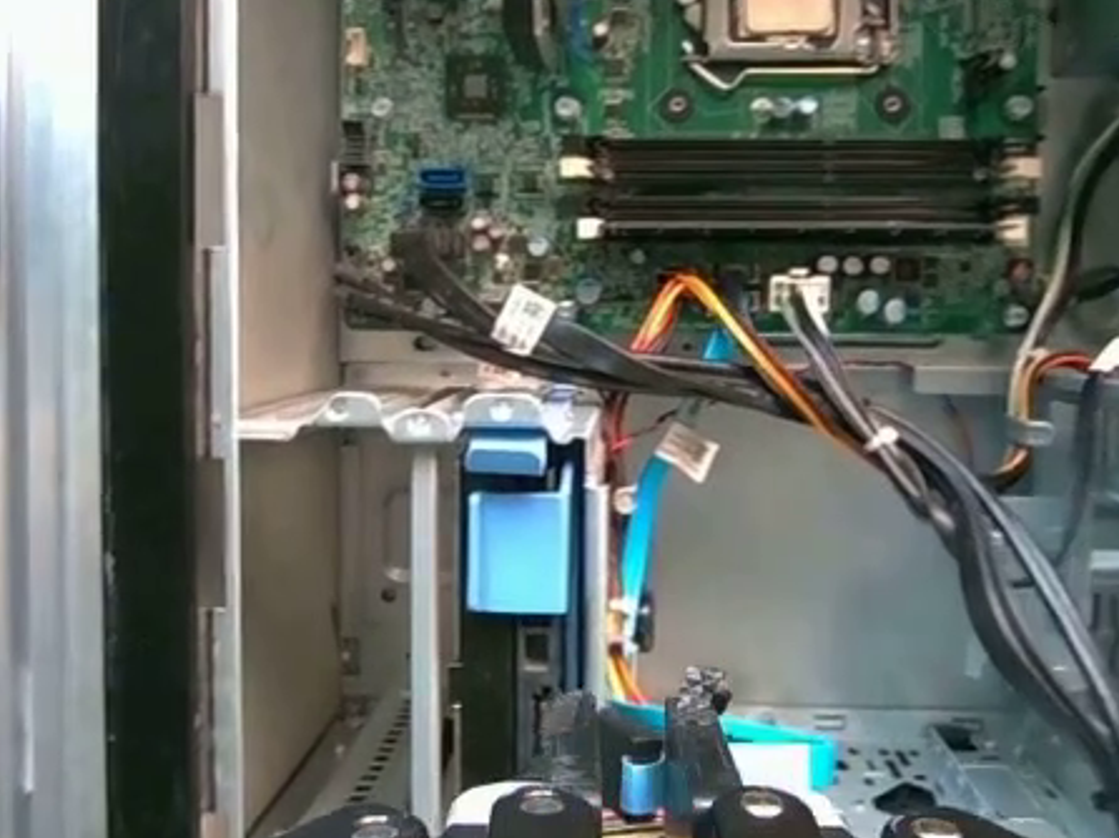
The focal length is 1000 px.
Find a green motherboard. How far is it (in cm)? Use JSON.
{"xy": [691, 6], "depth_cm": 34.5}
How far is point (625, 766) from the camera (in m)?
0.153
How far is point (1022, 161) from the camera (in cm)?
32.5
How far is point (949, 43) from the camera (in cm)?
34.3
